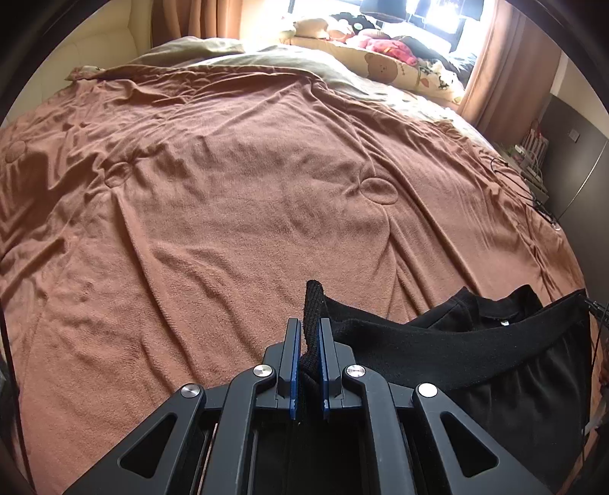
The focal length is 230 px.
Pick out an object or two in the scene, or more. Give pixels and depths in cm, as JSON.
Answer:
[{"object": "black garment", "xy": [438, 343], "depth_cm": 15.3}, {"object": "wrinkled brown blanket", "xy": [247, 198], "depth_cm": 26.0}]

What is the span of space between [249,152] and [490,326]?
0.39 metres

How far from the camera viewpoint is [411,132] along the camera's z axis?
16.77 inches

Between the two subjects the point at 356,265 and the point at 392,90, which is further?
the point at 392,90

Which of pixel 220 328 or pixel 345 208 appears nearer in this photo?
pixel 220 328

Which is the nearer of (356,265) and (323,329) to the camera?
(323,329)

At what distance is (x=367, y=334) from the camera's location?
0.491 feet

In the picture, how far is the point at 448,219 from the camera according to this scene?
297 millimetres

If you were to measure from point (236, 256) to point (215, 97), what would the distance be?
458 millimetres

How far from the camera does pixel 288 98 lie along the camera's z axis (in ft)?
1.46

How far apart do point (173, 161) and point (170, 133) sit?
0.09m

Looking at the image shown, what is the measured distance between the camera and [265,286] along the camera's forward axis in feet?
0.67

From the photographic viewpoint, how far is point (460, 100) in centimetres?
97.3

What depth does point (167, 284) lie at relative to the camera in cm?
18.7

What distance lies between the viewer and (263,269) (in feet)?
0.71

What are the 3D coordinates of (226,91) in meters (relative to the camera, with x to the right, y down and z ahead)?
(-0.196, -0.424, 0.439)

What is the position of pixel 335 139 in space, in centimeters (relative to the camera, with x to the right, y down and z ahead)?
(5.1, -21.3, 36.2)

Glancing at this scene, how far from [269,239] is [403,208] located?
185 mm
